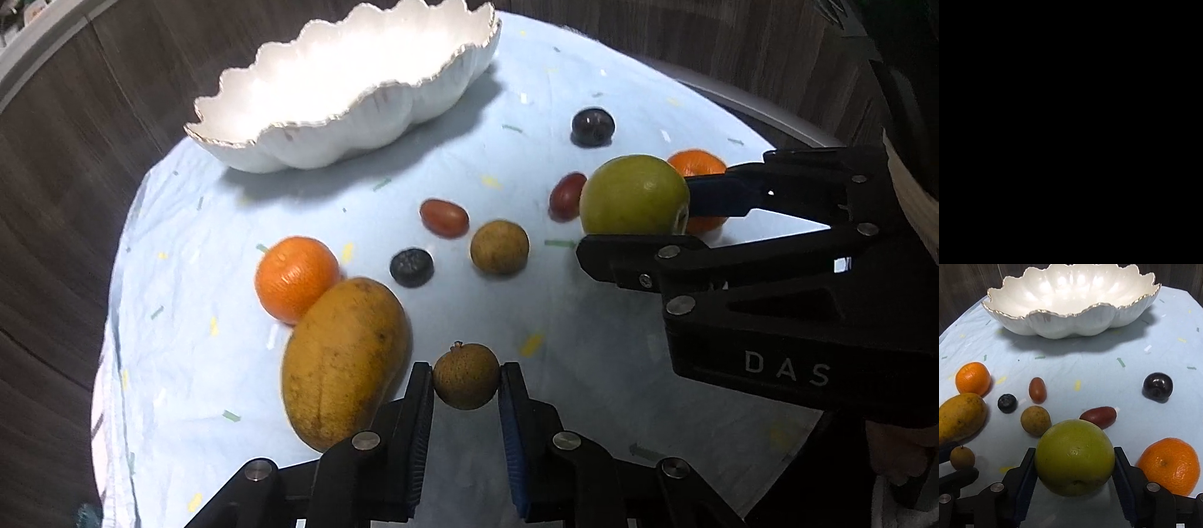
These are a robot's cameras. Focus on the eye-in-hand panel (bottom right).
Question: Quick check: width of the large green round fruit @ (1075, 461)?
Answer: 4.5 centimetres.

Question: What's the as-the-crow-flies distance from the blueberry @ (1007, 403) to the white scalloped bowl @ (1071, 325)?
Answer: 10.9 centimetres.

Question: How far does the camera sit from the dark plum @ (1157, 385)?
Answer: 15.8 centimetres.

Question: Is it the light blue cloth @ (1132, 364) or the large green round fruit @ (1075, 461) that's farther from the camera?
Answer: The light blue cloth.

